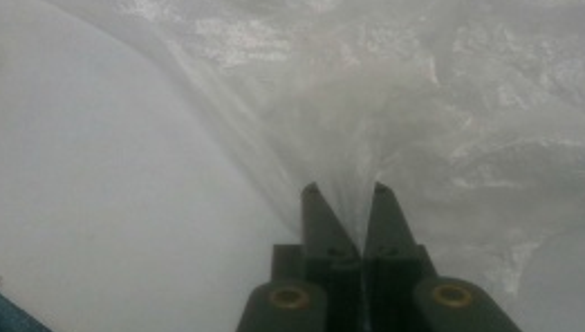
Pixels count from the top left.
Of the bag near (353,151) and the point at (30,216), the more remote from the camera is the point at (30,216).
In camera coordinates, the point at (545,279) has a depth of 4 inches.
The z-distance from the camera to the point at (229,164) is 5 inches.
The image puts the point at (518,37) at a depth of 5 inches.
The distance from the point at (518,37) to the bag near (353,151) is 2 inches.
